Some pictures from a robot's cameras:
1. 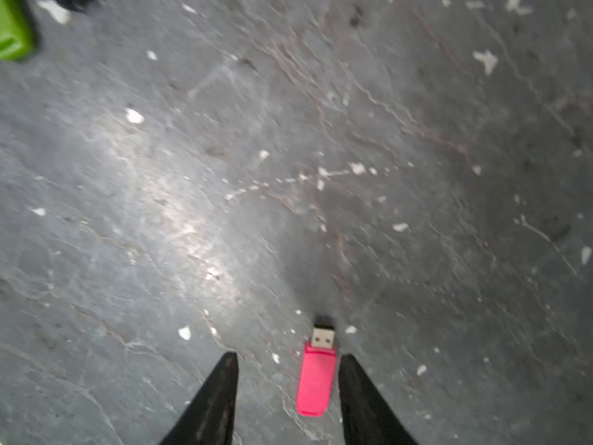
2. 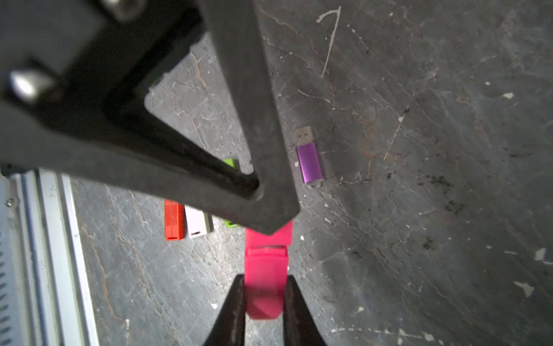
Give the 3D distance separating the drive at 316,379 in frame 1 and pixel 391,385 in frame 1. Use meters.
0.050 meters
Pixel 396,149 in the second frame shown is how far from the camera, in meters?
0.165 meters
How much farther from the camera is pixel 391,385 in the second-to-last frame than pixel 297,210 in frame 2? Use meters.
0.092 meters
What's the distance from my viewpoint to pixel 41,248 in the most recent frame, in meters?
0.216 meters
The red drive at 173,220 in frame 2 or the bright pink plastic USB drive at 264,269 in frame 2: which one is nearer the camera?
the bright pink plastic USB drive
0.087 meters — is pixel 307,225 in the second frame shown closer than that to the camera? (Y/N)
N
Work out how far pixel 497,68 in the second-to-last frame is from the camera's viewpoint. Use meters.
0.121 meters
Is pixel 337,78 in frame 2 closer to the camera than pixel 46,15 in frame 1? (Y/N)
N
